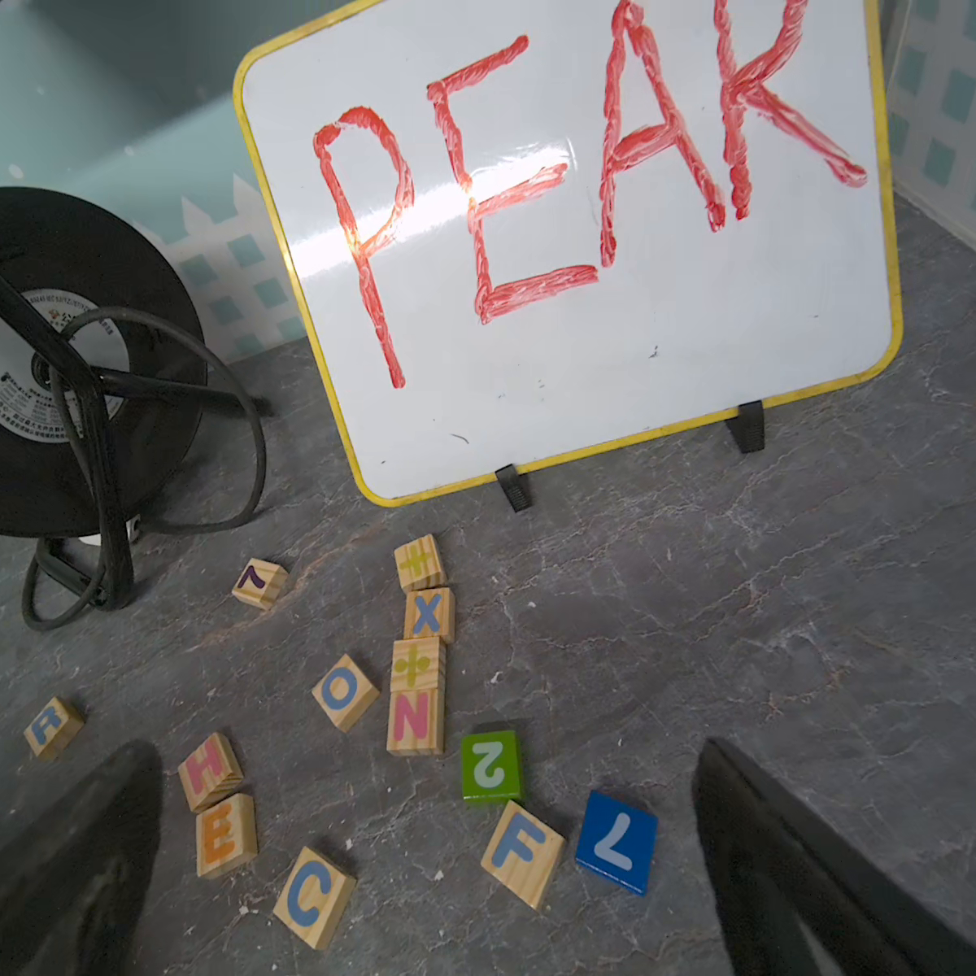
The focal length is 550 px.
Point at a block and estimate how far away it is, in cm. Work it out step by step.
Location: (320, 889)
Edges: (286, 886), (342, 913)
Span in the image = √((342 − 286)² + (913 − 886)²) = 62 px
Real span ≈ 3.3 cm
Distance = focal length × real span / span in the image = 550 × 3.3 / 62 = 29.3 cm
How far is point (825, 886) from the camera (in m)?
0.066
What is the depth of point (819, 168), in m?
0.318
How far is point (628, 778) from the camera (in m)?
0.271
